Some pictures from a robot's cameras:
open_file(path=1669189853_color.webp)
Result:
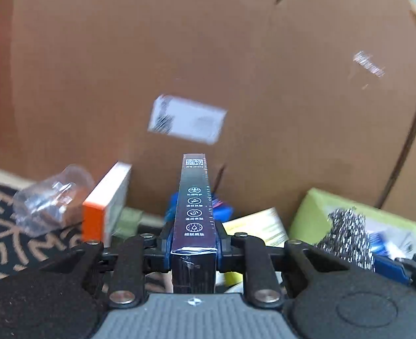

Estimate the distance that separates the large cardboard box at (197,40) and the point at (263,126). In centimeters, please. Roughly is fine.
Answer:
13cm.
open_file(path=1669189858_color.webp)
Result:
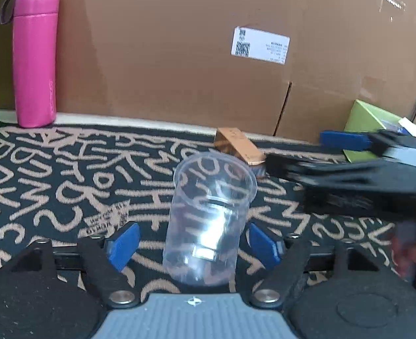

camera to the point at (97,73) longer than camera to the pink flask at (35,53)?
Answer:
Yes.
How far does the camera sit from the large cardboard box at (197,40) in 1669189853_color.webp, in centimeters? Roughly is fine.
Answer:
25cm.
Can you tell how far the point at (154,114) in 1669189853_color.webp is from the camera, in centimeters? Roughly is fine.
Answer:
28cm.
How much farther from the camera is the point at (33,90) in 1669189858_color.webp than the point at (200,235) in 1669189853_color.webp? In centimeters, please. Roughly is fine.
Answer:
14cm.
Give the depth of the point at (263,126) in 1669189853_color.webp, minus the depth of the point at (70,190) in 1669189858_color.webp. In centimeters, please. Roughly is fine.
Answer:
10cm.
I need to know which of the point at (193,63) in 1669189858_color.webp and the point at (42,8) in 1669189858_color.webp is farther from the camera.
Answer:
The point at (193,63) in 1669189858_color.webp.
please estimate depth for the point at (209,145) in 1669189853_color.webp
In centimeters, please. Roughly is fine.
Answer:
30cm.
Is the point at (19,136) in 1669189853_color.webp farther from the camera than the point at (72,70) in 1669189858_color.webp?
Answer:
No.
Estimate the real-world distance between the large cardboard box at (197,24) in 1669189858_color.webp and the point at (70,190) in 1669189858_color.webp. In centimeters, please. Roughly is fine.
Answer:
25cm.
